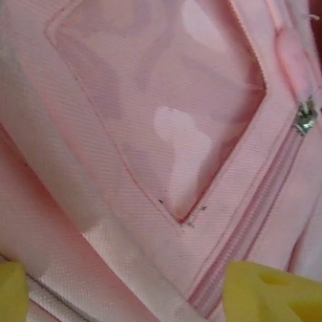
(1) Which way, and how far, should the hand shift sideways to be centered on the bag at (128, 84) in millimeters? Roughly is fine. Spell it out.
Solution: right one millimetre
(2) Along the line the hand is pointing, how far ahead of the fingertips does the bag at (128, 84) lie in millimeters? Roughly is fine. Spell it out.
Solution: forty-seven millimetres
